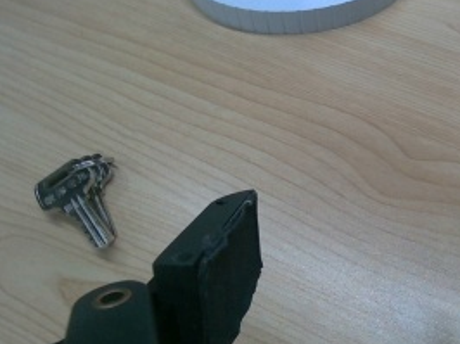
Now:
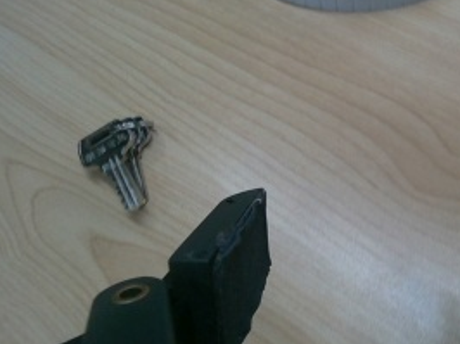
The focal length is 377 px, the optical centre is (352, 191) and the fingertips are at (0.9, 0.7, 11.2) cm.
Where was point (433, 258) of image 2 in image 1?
[404, 256]
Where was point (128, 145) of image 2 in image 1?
[89, 184]
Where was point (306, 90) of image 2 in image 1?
[265, 112]
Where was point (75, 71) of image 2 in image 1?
[21, 114]
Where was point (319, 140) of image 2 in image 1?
[282, 158]
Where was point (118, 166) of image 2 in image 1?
[81, 206]
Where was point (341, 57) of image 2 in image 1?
[295, 78]
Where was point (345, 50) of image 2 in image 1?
[297, 71]
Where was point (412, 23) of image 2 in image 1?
[358, 40]
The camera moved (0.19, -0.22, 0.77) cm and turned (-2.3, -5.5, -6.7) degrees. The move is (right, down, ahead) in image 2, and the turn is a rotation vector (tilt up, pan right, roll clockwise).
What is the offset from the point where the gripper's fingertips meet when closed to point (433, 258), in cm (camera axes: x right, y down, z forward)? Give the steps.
Match in image 1: (404, 256)
Lens distortion: small
With the camera's turn undone = (404, 256) rotated by (2.3, 5.5, 6.7) degrees = (434, 249)
Shift in y = 249 - 258 = -9 px, too small to triangulate
Depth by eye ≈ 14.6 cm
Right of the camera = (x - centre x) · depth / focal length = (433 - 352) · 14.6 / 377 = 3.1 cm
Down from the camera = (y - centre y) · depth / focal length = (258 - 191) · 14.6 / 377 = 2.6 cm
Offset = (right, down, depth) - fingertips = (3.1, 2.6, 14.6) - (0.9, 0.7, 11.2) = (2.2, 1.9, 3.4) cm
Would the fingertips close on that exact spot? no
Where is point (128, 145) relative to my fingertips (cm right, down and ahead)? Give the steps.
Match in image 1: (89, 184)
Lens distortion: small, but the point shifts too little to triangulate reliably
Depth by eye ≈ 17.1 cm
Right of the camera = (x - centre x) · depth / focal length = (128 - 352) · 17.1 / 377 = -10.2 cm
Down from the camera = (y - centre y) · depth / focal length = (145 - 191) · 17.1 / 377 = -2.1 cm
Offset = (right, down, depth) - fingertips = (-10.2, -2.1, 17.1) - (0.9, 0.7, 11.2) = (-11.1, -2.8, 5.9) cm
Would the fingertips close on that exact spot? no
